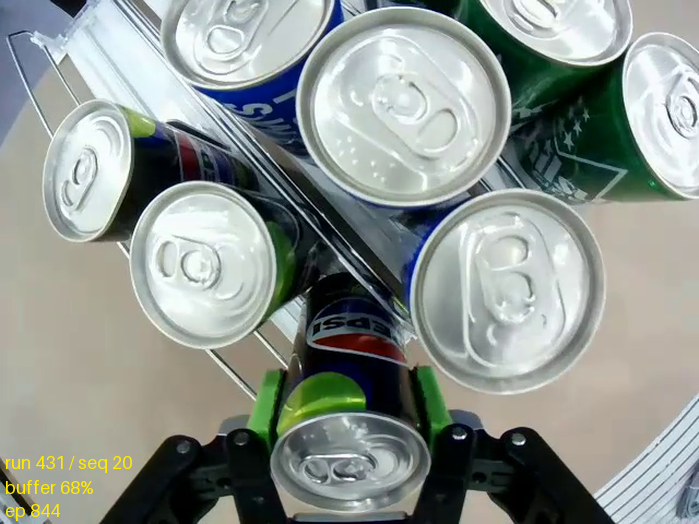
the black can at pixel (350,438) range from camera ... 0.100 meters.
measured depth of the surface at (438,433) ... 0.104 meters.
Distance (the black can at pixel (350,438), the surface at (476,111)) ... 0.090 meters.
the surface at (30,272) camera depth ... 0.266 meters.
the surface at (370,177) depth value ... 0.092 meters.
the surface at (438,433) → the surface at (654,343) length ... 0.232 meters.
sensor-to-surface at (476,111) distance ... 0.086 meters.
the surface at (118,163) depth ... 0.109 meters.
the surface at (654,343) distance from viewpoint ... 0.224 meters.
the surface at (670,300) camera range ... 0.219 meters.
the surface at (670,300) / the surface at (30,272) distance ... 0.522 meters.
